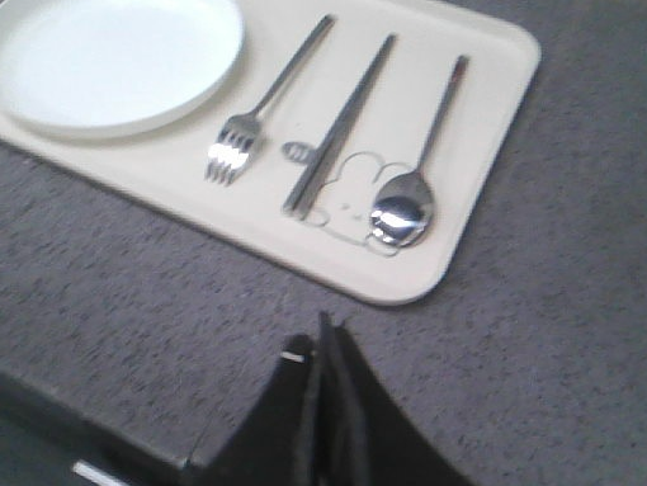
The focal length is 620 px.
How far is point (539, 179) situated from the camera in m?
0.402

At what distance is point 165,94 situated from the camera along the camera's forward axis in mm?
422

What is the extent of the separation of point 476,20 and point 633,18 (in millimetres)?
137

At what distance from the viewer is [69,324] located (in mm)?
330

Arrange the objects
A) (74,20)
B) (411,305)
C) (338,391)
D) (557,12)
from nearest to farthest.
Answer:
(338,391) → (411,305) → (74,20) → (557,12)

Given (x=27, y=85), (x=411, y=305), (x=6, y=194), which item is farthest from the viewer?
(x=27, y=85)

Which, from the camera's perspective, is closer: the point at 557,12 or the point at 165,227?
the point at 165,227

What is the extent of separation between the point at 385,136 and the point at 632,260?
0.547 feet

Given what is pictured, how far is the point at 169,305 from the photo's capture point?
1.113 ft

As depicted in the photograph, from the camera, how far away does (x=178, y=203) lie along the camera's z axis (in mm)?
376

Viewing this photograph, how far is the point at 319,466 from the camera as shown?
9.1 centimetres

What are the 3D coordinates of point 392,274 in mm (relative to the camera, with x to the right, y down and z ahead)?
(39, 18, 354)

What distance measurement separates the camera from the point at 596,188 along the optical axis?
40.0 centimetres

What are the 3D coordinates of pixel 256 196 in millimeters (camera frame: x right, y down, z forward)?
(-41, -29, 383)

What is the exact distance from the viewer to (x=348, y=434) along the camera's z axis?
0.264 ft

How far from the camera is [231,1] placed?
1.504ft

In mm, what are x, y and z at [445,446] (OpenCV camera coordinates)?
(58, 95, 304)

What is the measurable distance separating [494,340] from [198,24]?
314 mm

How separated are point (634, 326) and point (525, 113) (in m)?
0.167

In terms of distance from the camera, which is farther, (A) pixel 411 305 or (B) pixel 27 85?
(B) pixel 27 85

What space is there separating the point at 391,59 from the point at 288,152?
123 millimetres

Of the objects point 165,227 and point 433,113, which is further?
point 433,113

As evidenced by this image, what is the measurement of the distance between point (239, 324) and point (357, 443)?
0.860 feet
